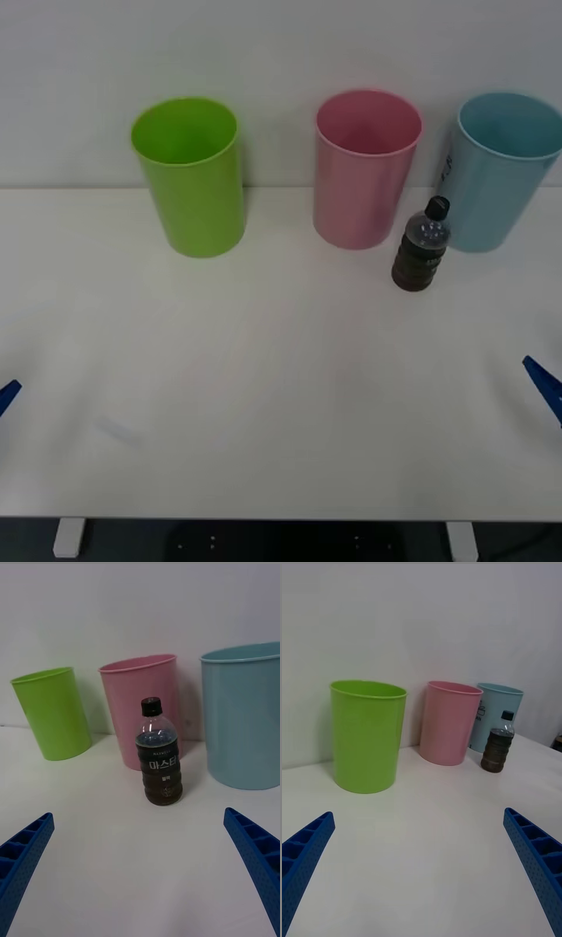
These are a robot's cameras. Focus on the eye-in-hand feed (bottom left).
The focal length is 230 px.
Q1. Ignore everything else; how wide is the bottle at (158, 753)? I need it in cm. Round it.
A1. 7 cm

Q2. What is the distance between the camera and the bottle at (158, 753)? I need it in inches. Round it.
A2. 14 in

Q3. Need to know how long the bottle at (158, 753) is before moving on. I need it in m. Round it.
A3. 0.18 m

